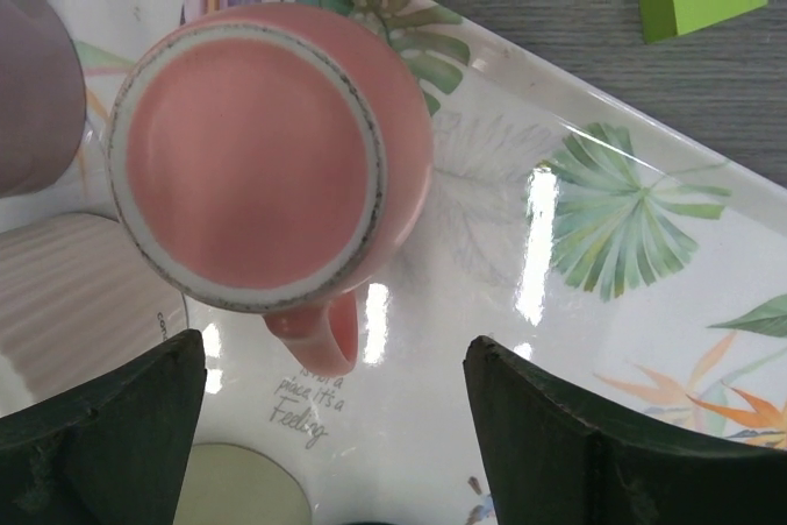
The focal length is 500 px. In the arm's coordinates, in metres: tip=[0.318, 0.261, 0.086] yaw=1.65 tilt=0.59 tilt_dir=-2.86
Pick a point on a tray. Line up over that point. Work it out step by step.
Tray: pixel (605, 247)
Going straight down, the gripper lands at: (357, 282)
Gap right in the image ≈ 0.098 m
Gap up in the image ≈ 0.017 m
Image right, in the arm's axes = (cos(yaw), sin(yaw)) = (cos(1.65), sin(1.65)) = (-0.079, 0.997)
Image up, in the arm's axes = (-sin(yaw), cos(yaw)) = (-0.997, -0.079)
Move = gap right × image right + gap up × image up = 0.098 × (-0.079, 0.997) + 0.017 × (-0.997, -0.079) = (-0.025, 0.096) m
Target = tip + move = (0.318, 0.261) + (-0.025, 0.096) = (0.293, 0.357) m
Distance to move = √((-0.025)² + 0.096²) = 0.099 m
Lined up before moving (within 0.02 m)? 0.099 ≥ 0.02, so no
